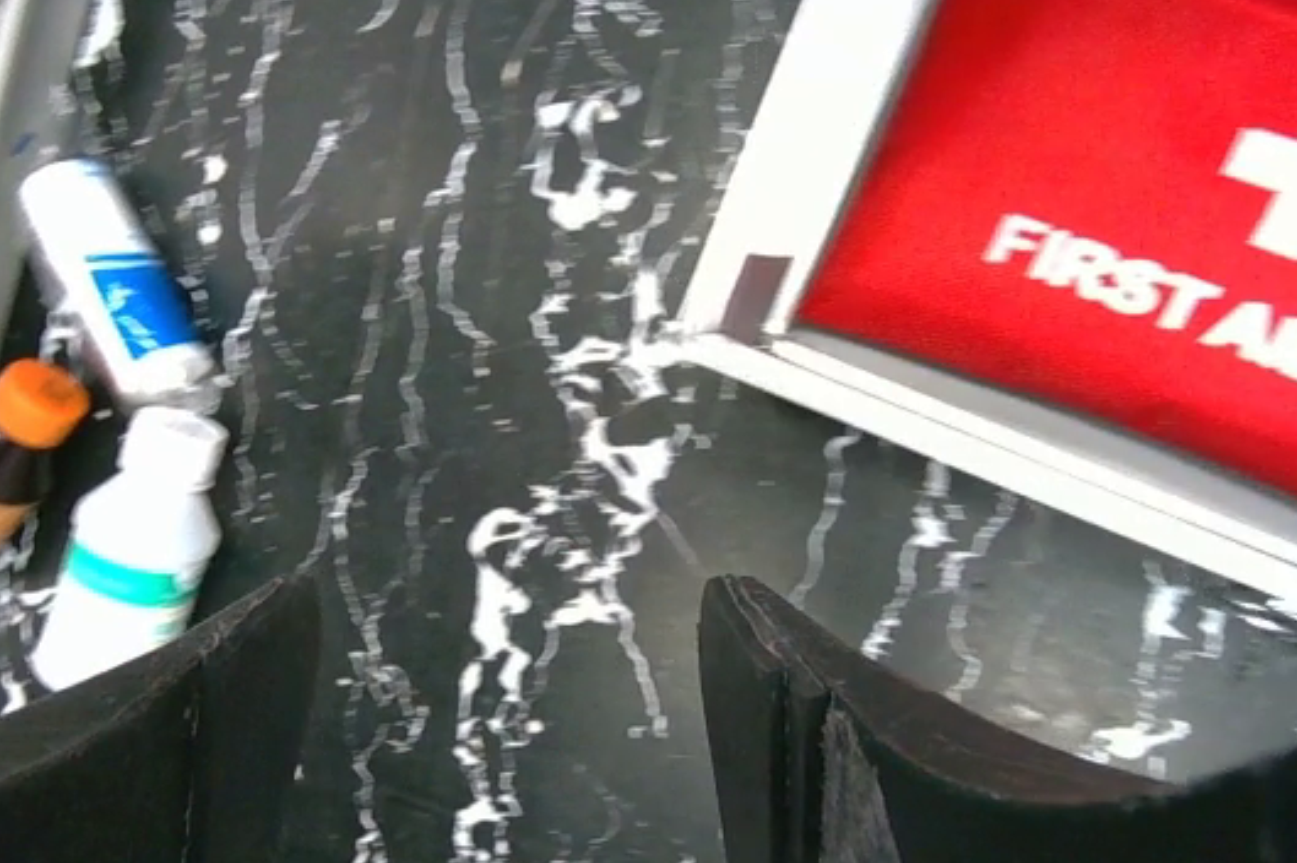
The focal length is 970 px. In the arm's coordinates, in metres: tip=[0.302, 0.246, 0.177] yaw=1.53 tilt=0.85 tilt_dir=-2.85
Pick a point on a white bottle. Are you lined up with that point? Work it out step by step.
White bottle: at (148, 535)
Going straight down, the gripper lands at: (696, 497)
Error right in the image ≈ -0.172 m
Error up in the image ≈ -0.016 m
Image right, in the arm's axes = (cos(yaw), sin(yaw)) = (cos(1.53), sin(1.53)) = (0.041, 0.999)
Image up, in the arm's axes = (-sin(yaw), cos(yaw)) = (-0.999, 0.041)
Move = error right · image right + error up · image up = -0.172 · (0.041, 0.999) + (-0.016) · (-0.999, 0.041) = (0.009, -0.172) m
Target = tip + move = (0.302, 0.246) + (0.009, -0.172) = (0.311, 0.074) m
Length of the move = √(0.009² + (-0.172)²) = 0.172 m
Lined up (within 0.02 m)? 0.172 ≥ 0.02, so no
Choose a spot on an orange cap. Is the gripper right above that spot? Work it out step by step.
Orange cap: at (33, 400)
Going straight down, the gripper lands at: (696, 497)
Error right in the image ≈ -0.221 m
Error up in the image ≈ 0.028 m
Image right, in the arm's axes = (cos(yaw), sin(yaw)) = (cos(1.53), sin(1.53)) = (0.041, 0.999)
Image up, in the arm's axes = (-sin(yaw), cos(yaw)) = (-0.999, 0.041)
Move = error right · image right + error up · image up = -0.221 · (0.041, 0.999) + 0.028 · (-0.999, 0.041) = (-0.037, -0.220) m
Target = tip + move = (0.302, 0.246) + (-0.037, -0.220) = (0.265, 0.026) m
Length of the move = √((-0.037)² + (-0.220)²) = 0.223 m
Lined up (within 0.02 m)? 0.223 ≥ 0.02, so no
